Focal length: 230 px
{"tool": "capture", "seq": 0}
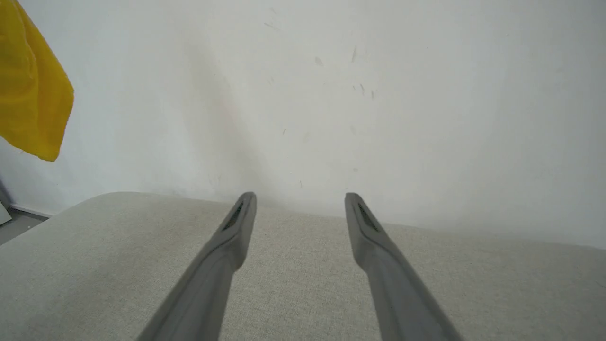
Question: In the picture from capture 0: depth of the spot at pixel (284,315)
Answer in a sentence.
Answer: The depth of the spot at pixel (284,315) is 24.7 cm.

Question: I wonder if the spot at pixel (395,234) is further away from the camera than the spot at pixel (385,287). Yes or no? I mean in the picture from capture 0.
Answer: yes

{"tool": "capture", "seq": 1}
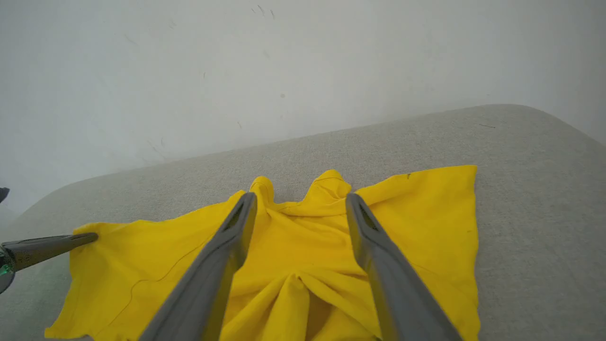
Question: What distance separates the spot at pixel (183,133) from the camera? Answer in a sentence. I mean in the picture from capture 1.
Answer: From the lens, the spot at pixel (183,133) is about 59.7 cm away.

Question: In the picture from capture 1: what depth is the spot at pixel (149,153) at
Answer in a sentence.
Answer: Looking through the camera, the spot at pixel (149,153) is about 64.2 cm away.

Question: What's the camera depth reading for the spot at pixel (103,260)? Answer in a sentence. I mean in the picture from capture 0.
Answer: From where the picture was taken, the spot at pixel (103,260) is about 33.6 cm away.

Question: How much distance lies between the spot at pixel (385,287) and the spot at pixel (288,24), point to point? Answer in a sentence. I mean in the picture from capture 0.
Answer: The spot at pixel (385,287) and the spot at pixel (288,24) sit about 44.3 cm from each other.

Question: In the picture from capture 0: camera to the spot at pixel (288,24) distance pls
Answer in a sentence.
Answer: From where the picture was taken, the spot at pixel (288,24) is about 40.2 cm away.

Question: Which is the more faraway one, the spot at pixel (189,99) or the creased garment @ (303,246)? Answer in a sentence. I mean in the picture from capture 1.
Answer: Of the spot at pixel (189,99) and the creased garment @ (303,246), the one with the larger depth is the spot at pixel (189,99).

